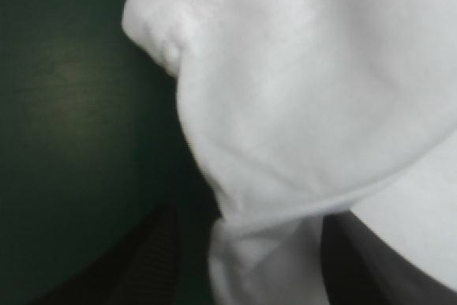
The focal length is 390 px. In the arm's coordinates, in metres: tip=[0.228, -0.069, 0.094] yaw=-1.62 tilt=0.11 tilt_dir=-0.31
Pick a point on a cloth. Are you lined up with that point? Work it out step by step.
Cloth: pixel (341, 80)
Going straight down, the gripper lands at: (254, 231)
Gap right in the picture ≈ 0.022 m
Gap up in the picture ≈ 0.048 m
Picture right, in the arm's axes = (cos(yaw), sin(yaw)) = (cos(-1.62), sin(-1.62)) = (-0.049, -0.999)
Picture up, in the arm's axes = (-sin(yaw), cos(yaw)) = (0.999, -0.049)
Move = gap right × picture right + gap up × picture up = 0.022 × (-0.049, -0.999) + 0.048 × (0.999, -0.049) = (0.047, -0.024) m
New position = tip + move = (0.228, -0.069) + (0.047, -0.024) = (0.275, -0.093) m
Length of the move = √(0.047² + (-0.024)²) = 0.053 m
Lined up (within 0.02 m)? 0.053 ≥ 0.02, so no
